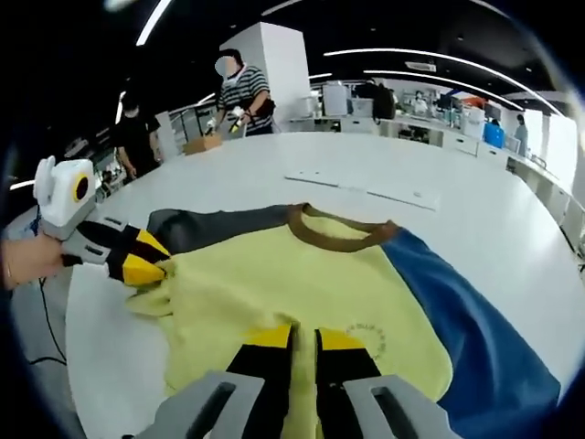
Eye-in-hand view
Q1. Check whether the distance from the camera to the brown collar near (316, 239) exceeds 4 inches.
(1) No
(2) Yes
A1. 2

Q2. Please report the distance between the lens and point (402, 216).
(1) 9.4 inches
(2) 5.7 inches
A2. 1

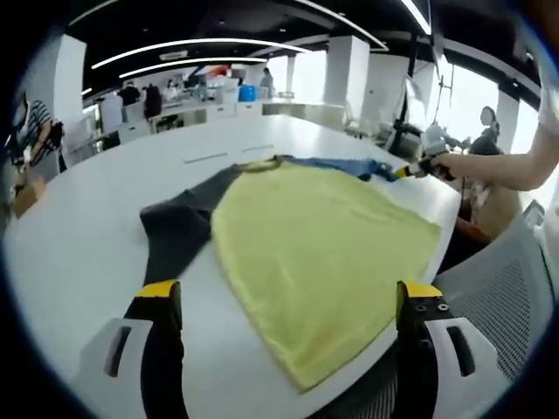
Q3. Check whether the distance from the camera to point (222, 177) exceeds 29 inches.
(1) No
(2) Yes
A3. 1

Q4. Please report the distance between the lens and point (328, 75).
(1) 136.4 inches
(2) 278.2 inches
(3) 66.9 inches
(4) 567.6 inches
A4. 1

